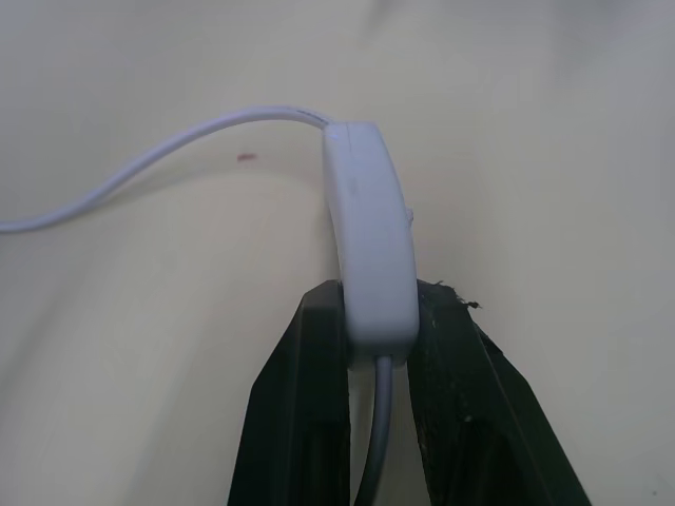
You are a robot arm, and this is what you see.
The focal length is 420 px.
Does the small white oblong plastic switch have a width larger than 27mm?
no
